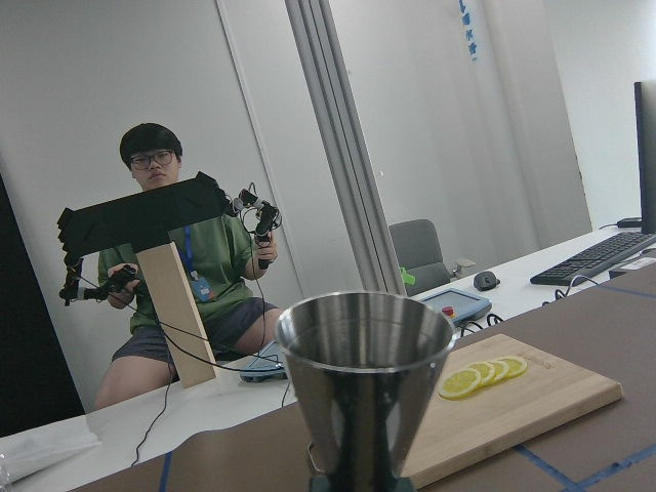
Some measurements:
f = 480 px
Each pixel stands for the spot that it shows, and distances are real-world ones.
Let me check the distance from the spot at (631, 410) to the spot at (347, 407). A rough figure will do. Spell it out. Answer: twenty inches
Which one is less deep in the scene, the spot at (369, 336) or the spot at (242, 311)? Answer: the spot at (369, 336)
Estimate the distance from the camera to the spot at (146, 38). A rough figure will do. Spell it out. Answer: ninety-six inches
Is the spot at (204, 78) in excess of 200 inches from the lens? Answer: nope
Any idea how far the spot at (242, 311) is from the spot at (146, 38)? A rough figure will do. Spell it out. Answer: sixty-five inches
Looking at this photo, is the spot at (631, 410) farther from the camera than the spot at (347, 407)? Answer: yep
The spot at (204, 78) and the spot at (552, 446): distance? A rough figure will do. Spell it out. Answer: ninety-eight inches
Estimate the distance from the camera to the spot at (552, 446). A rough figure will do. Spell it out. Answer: nineteen inches
